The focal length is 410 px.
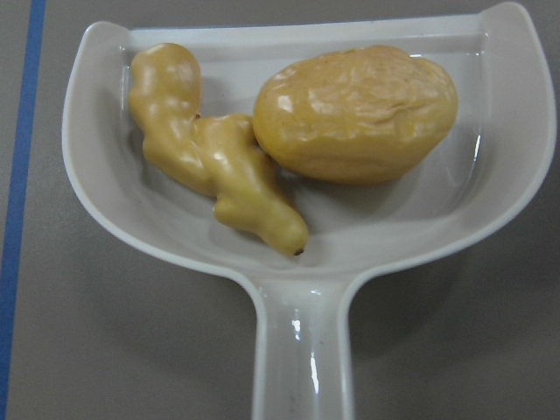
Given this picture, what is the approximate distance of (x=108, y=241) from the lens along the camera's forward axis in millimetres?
219

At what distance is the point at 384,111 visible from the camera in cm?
17.0

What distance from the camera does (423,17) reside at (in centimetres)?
24.3

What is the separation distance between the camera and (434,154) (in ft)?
0.718

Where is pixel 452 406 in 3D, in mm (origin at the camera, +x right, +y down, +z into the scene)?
(78, 88, 184)

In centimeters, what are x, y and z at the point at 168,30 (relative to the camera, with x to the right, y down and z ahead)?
(-6.9, -11.3, 25.1)

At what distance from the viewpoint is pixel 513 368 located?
0.614 feet

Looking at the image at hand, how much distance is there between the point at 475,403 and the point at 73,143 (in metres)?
0.218

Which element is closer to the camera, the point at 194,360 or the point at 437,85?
the point at 437,85

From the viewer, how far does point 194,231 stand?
0.216 metres

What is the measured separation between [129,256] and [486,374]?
18.4cm

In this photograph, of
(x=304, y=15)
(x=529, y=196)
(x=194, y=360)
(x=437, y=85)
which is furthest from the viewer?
(x=304, y=15)

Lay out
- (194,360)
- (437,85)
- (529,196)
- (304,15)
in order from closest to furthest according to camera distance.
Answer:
1. (529,196)
2. (437,85)
3. (194,360)
4. (304,15)

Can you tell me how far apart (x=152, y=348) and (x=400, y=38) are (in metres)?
0.220

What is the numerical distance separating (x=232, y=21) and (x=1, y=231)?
182 millimetres

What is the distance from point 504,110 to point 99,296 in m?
0.229

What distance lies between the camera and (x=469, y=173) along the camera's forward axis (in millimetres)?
214

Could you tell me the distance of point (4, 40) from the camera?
10.38 inches

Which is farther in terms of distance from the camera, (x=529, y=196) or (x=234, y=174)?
(x=234, y=174)

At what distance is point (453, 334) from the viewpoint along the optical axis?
193 millimetres

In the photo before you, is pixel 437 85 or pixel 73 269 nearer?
pixel 437 85

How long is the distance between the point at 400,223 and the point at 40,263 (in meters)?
0.191

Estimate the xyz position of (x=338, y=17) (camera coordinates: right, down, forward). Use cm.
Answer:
(3.6, -12.0, 25.0)
